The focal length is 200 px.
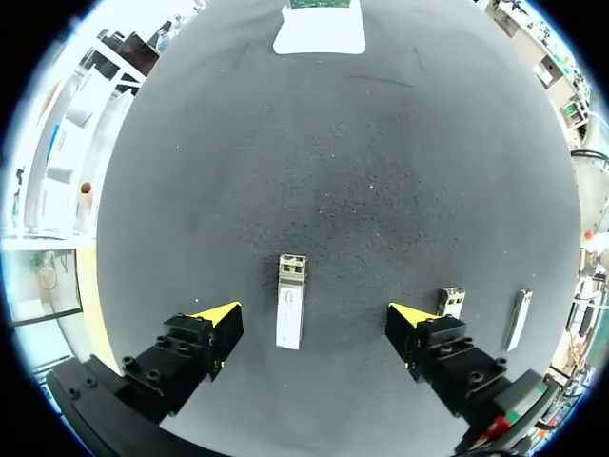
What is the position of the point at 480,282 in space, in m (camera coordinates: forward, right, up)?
(0.102, 0.118, -0.035)

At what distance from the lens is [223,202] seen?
0.395 ft

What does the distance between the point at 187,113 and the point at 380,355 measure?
242 millimetres

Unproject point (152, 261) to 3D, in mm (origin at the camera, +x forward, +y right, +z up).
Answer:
(125, -134, -24)

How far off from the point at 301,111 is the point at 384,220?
0.09m

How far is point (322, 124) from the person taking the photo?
11.6cm

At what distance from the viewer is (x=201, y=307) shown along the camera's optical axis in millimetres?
120

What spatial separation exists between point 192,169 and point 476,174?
0.21 m

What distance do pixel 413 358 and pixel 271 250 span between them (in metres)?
0.09

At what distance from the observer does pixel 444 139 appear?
10.8cm

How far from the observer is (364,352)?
108 millimetres

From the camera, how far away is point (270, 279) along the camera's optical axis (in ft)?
0.38

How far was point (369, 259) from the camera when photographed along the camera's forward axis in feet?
0.36

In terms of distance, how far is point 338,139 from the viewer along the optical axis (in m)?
0.12

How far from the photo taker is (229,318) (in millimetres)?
91

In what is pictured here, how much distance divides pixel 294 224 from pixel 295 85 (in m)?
0.10

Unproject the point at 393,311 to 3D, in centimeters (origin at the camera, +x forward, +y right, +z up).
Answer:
(9.5, 4.3, -4.2)

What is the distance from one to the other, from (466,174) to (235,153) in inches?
6.36
